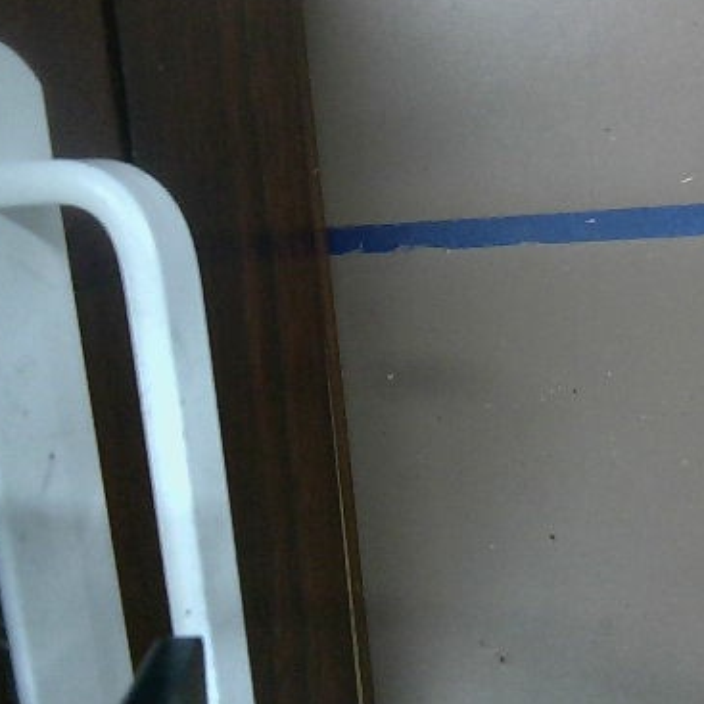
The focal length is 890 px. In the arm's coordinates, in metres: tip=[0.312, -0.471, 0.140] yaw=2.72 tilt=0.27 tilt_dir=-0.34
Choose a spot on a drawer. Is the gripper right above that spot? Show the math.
Drawer: pixel (217, 152)
Where the gripper would land: (560, 444)
Error right in the image ≈ -0.079 m
Error up in the image ≈ 0.095 m
Image right, in the arm's axes = (cos(yaw), sin(yaw)) = (cos(2.72), sin(2.72)) = (-0.912, 0.409)
Image up, in the arm's axes = (-sin(yaw), cos(yaw)) = (-0.409, -0.912)
Move = error right × image right + error up × image up = -0.079 × (-0.912, 0.409) + 0.095 × (-0.409, -0.912) = (0.033, -0.119) m
Target = tip + move = (0.312, -0.471) + (0.033, -0.119) = (0.345, -0.590) m
Distance to move = √(0.033² + (-0.119)²) = 0.123 m
Lined up (within 0.02 m)? 0.123 ≥ 0.02, so no
